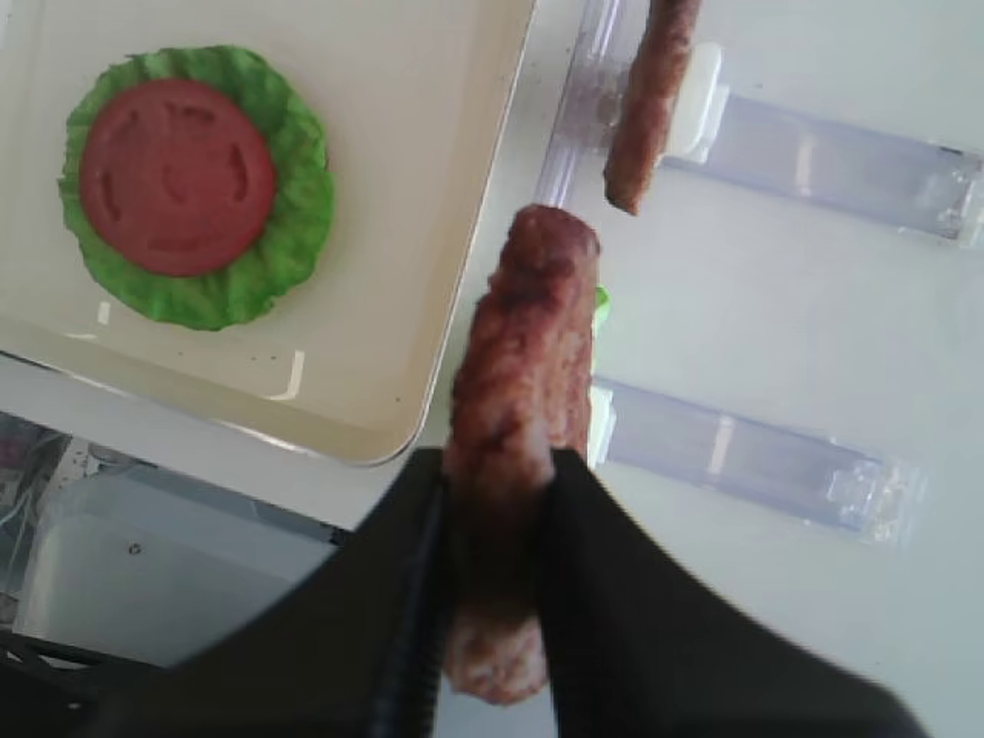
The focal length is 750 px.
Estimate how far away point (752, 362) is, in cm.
31.2
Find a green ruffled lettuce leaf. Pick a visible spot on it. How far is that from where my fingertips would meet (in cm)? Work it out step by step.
Where the fingertips would meet: at (493, 498), depth ≈ 12.2 cm
Green ruffled lettuce leaf: at (240, 292), depth ≈ 31.4 cm
Ahead = object depth − fingertip depth = 31.4 − 12.2 = 19.2 cm
Right of the fingertips ≈ -10.6 cm
Down from the fingertips ≈ -4.7 cm
Distance = √(ahead² + right² + down²) = √(19.2² + (-10.6)² + (-4.7)²) = 22.4 cm
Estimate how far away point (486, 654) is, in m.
0.111
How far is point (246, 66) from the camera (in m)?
0.314
